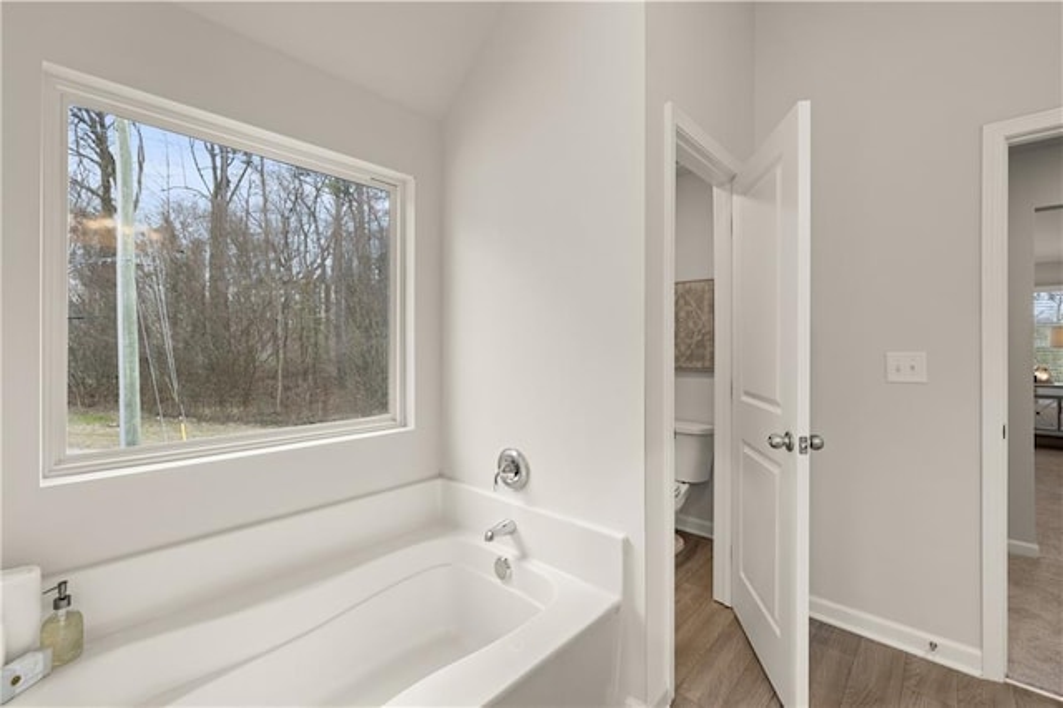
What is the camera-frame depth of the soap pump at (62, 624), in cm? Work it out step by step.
Edge pixels: (61, 580), (61, 666)
Actual span across the line of sight ~ 20.7 cm
Span in the image = 666 - 580 = 86 px
Focal length ~ 470 px
Depth = focal length * actual span / span in the image = 470 * 20.7 / 86 = 113.1 cm
